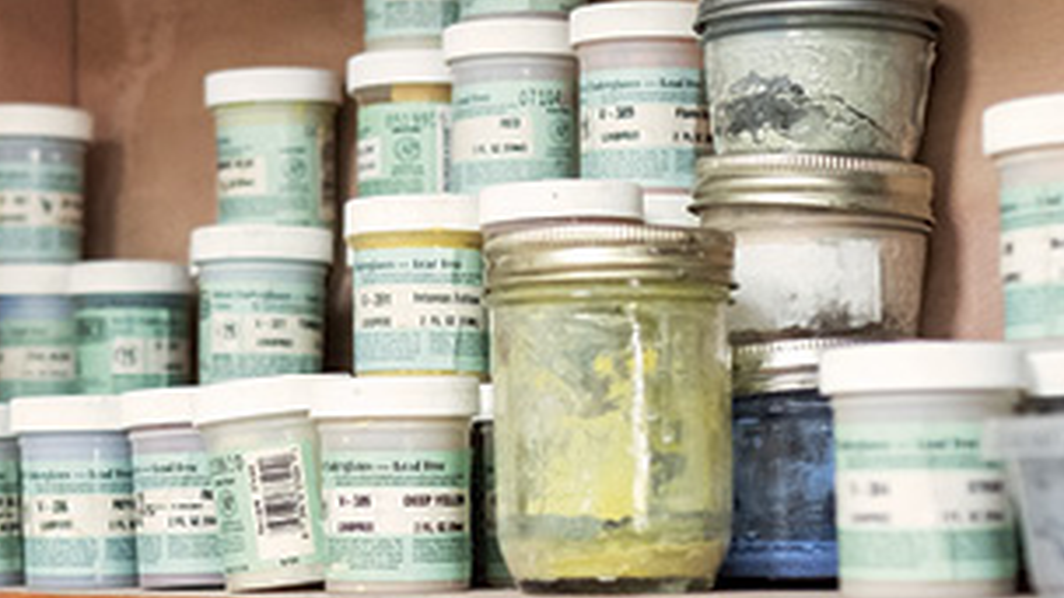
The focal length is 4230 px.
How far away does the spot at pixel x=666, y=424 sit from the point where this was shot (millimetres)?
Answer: approx. 1245 mm
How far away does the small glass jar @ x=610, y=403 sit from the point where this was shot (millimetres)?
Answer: approx. 1246 mm
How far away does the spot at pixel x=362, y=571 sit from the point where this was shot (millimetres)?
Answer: approx. 1331 mm
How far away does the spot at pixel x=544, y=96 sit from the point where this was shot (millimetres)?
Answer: approx. 1419 mm
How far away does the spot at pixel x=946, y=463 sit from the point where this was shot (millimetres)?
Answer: approx. 1161 mm
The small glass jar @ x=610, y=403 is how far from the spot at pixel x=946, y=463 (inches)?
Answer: approx. 4.8 in
